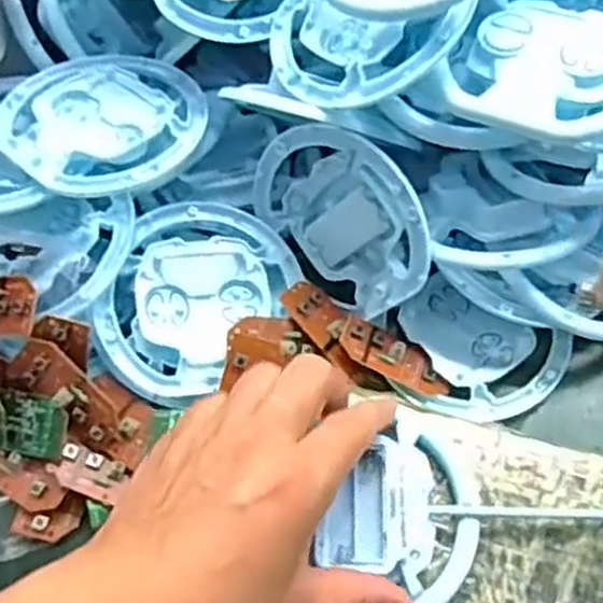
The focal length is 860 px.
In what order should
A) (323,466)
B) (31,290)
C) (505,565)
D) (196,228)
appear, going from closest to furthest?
1. (323,466)
2. (505,565)
3. (31,290)
4. (196,228)

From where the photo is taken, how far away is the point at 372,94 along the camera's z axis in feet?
1.25

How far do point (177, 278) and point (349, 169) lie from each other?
0.342 feet

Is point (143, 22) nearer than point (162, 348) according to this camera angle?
No

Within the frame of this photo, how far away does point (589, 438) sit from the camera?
1.377 feet

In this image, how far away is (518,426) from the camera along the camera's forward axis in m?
0.42

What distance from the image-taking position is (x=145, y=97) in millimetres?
450

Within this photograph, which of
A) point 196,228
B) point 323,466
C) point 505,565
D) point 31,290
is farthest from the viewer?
point 196,228

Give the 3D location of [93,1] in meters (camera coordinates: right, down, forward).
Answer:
(-0.114, -0.165, 0.484)

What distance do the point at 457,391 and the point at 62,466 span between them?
196 millimetres

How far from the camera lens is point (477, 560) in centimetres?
37.7

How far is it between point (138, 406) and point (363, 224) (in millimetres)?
144

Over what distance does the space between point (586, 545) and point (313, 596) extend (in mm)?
132

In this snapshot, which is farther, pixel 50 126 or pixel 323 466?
pixel 50 126

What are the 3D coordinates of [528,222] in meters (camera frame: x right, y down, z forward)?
(0.110, -0.038, 0.411)

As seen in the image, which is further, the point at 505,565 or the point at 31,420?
the point at 31,420

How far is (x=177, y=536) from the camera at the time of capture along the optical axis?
0.30m

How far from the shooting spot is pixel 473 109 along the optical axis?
0.37 meters

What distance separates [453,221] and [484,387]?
85 millimetres

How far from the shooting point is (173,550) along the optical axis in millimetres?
301

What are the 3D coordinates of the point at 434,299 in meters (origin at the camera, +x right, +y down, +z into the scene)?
(0.072, -0.001, 0.458)

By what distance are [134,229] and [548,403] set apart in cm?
23.0

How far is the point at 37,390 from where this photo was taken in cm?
42.1
